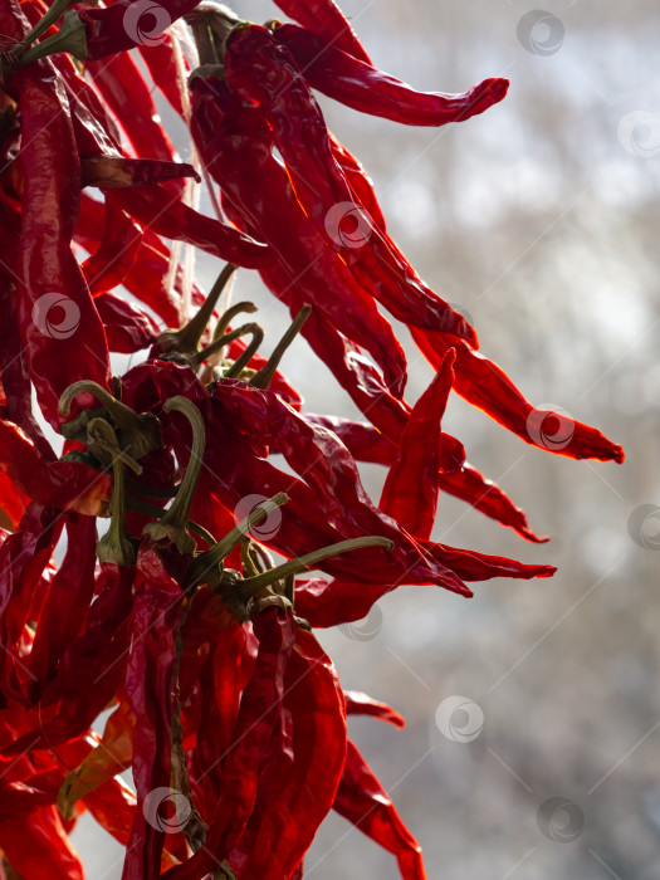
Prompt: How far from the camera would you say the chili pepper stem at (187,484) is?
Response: 40 cm.

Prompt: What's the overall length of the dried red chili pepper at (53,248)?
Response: Estimated 9 cm.

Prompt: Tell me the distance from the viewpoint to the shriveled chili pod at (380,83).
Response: Its depth is about 45 cm.

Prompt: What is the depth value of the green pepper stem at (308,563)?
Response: Roughly 41 cm from the viewpoint.

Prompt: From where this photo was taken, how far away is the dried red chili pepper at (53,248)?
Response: I'd estimate 42 cm.

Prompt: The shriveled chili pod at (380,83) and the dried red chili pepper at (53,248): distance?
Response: They're about 11 cm apart.

